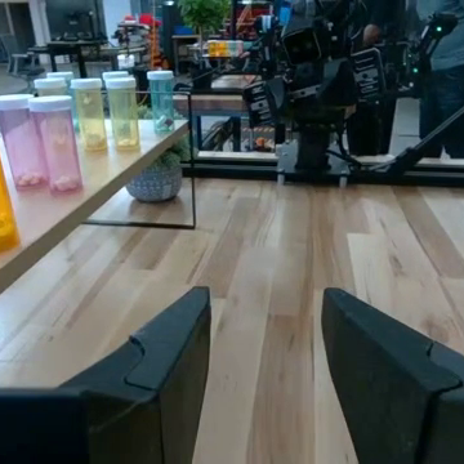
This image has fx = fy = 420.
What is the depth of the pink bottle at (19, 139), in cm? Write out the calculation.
Physical size ≈ 6.2 cm
Opposite edges: (10, 96), (30, 187)
Size in pixels = √((30 − 10)² + (187 − 96)²) = 93 px
Distance from the camera = focal length × physical size / size in pixels = 420 × 6.2 / 93 = 28.0 cm
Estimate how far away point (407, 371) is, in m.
0.066
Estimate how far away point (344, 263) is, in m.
0.488
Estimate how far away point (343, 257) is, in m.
0.501
